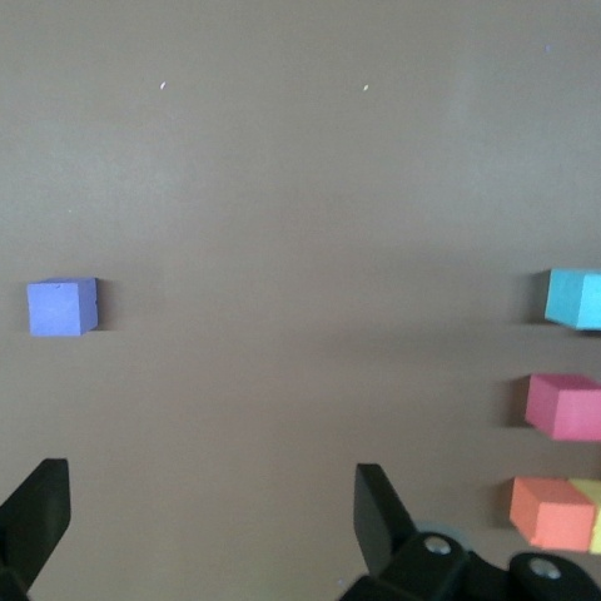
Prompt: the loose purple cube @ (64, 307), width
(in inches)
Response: 3.1 inches.

